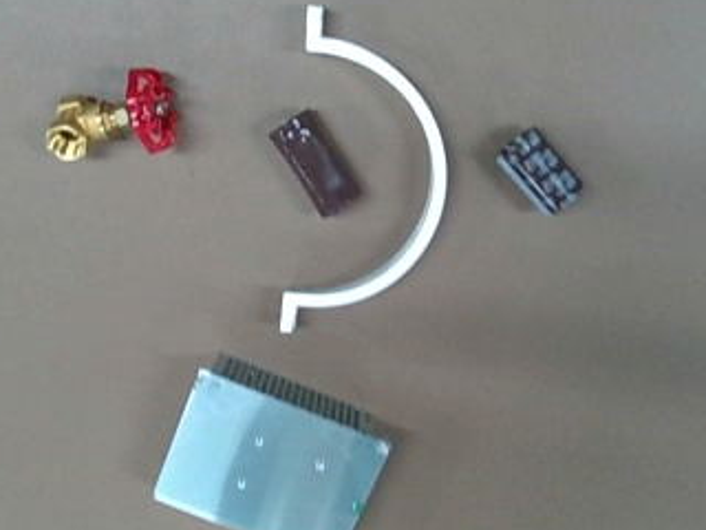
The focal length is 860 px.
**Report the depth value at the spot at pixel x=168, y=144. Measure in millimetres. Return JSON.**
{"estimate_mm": 511}

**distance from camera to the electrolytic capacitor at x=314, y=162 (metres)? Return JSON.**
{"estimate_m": 0.516}

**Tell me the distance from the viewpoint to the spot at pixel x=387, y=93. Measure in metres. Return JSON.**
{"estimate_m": 0.526}

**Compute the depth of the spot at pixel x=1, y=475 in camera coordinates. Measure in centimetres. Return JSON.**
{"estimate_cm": 59.1}

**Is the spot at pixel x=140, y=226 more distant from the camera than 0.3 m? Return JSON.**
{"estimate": true}

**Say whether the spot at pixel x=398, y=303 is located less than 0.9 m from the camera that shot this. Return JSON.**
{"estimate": true}

